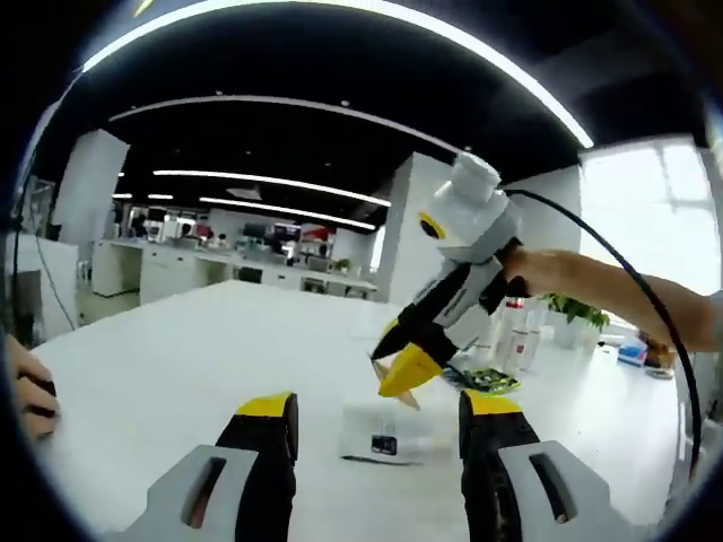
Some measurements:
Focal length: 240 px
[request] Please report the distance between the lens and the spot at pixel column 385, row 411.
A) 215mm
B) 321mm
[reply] A
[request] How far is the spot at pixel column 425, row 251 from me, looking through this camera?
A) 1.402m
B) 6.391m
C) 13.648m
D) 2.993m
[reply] D
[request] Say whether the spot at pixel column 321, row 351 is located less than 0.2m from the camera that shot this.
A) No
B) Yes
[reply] A
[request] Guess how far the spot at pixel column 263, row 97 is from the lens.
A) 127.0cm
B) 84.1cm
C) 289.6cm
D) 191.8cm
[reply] D
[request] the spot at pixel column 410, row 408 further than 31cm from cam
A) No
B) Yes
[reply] A
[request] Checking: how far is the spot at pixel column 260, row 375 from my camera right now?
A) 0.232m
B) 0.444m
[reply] A
